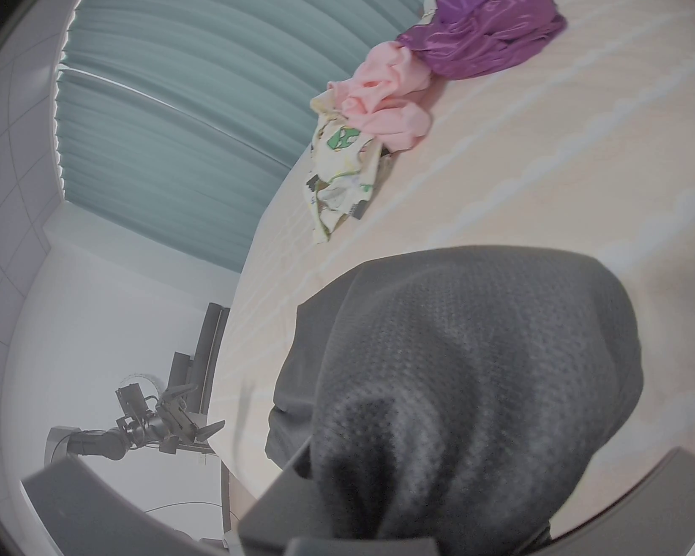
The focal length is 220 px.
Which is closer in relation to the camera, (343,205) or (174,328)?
(343,205)

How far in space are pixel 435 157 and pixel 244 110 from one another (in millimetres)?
1649

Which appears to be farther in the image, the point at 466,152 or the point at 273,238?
the point at 273,238

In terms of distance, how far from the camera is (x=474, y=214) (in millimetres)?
136

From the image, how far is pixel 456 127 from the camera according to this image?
18.1 centimetres

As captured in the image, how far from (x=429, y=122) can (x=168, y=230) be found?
2744mm

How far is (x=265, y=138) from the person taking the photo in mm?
1398

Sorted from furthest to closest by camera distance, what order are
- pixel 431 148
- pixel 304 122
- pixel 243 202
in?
pixel 243 202 → pixel 304 122 → pixel 431 148

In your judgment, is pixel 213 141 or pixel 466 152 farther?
pixel 213 141

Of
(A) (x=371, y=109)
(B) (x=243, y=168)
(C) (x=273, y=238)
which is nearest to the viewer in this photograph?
(A) (x=371, y=109)

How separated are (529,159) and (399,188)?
13.3 centimetres

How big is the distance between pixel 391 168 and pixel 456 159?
0.100 meters

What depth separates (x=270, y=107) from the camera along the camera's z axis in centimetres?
122.1

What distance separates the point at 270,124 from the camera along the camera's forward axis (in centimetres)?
132.0

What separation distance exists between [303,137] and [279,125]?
19.1cm

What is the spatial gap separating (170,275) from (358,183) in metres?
2.733

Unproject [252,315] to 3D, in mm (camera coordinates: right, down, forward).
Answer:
(-273, 105, 598)

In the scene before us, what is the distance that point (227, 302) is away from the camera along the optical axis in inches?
95.71

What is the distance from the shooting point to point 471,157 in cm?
15.3

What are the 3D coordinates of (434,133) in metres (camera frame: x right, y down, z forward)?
(0.094, -0.163, 0.208)

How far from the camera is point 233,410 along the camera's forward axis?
0.477 meters

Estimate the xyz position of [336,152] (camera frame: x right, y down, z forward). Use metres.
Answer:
(-0.016, -0.161, 0.262)

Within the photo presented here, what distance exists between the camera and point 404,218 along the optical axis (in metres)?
0.197
